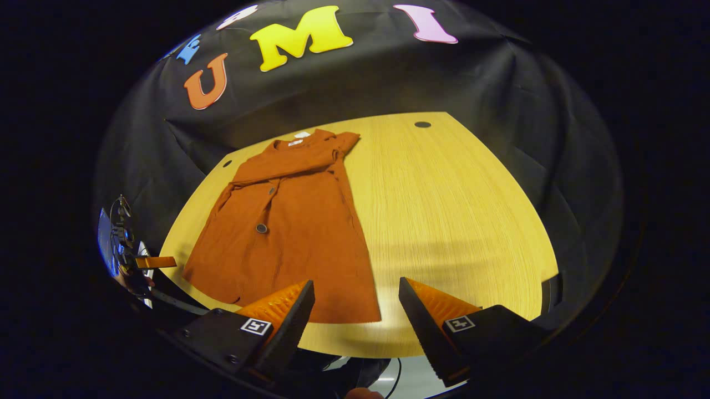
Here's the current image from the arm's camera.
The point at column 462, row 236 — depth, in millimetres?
208

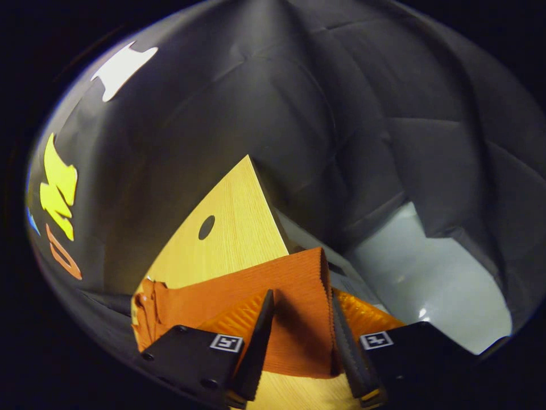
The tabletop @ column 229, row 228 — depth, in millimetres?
294

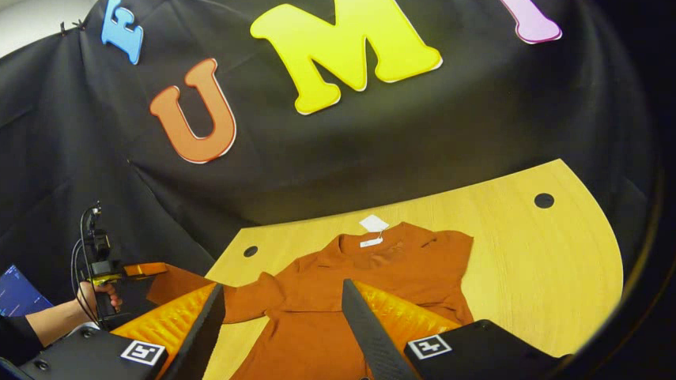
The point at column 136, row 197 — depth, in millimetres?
630

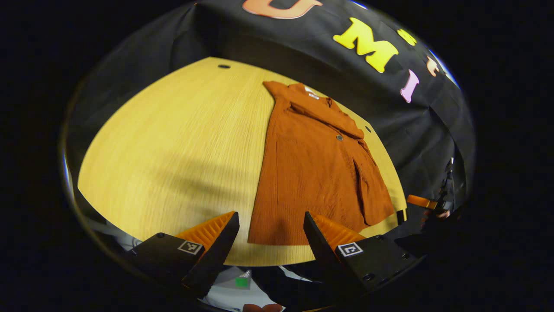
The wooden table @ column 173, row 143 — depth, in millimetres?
170

